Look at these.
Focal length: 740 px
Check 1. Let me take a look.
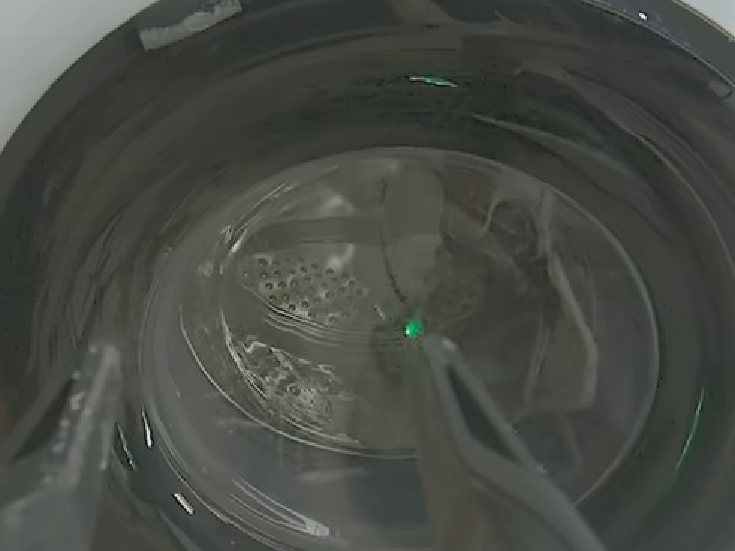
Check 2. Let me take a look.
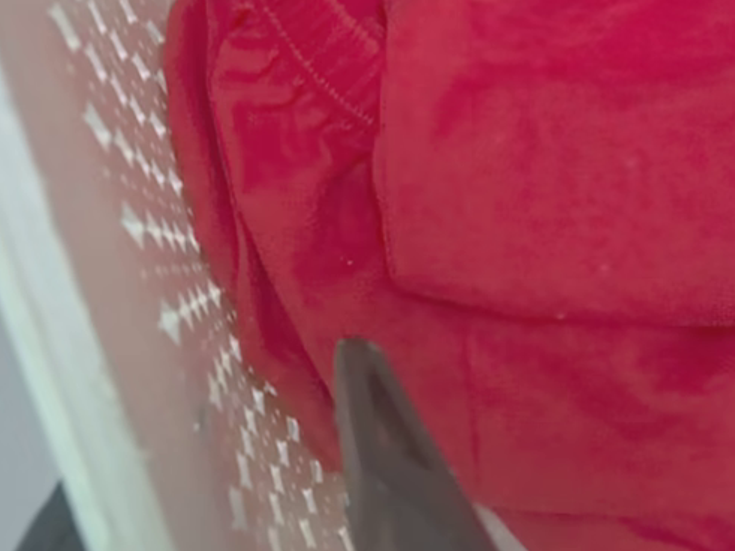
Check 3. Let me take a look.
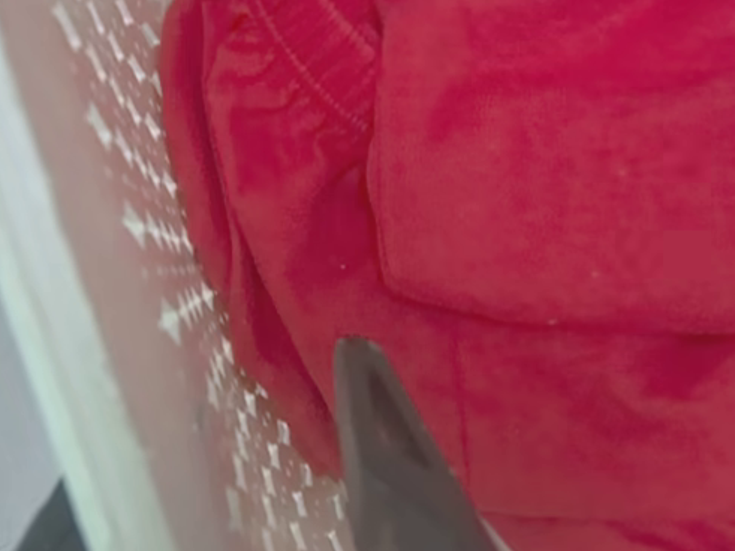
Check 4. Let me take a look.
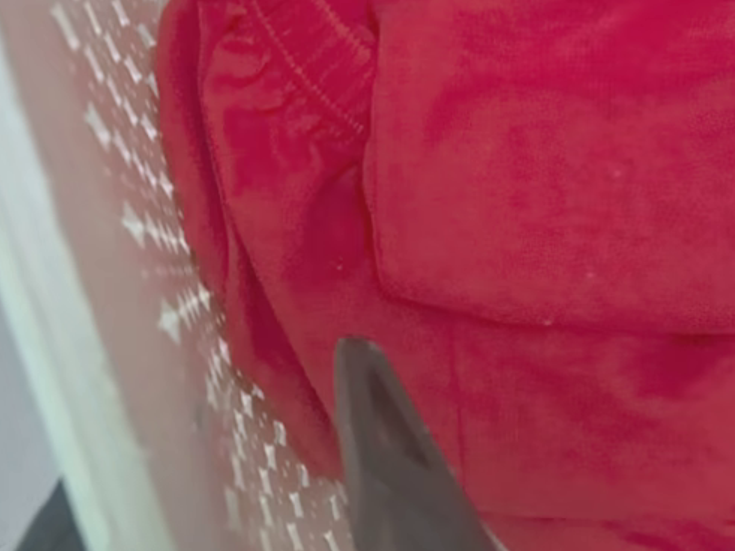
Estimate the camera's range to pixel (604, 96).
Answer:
Around 21.6cm.
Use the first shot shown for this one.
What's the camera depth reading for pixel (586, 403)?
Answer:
Around 47.6cm.
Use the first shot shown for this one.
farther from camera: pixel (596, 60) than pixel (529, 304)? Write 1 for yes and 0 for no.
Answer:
0
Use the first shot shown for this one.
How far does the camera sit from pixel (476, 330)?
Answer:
Around 48.6cm.
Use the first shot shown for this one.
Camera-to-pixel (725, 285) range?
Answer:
Around 40.0cm.
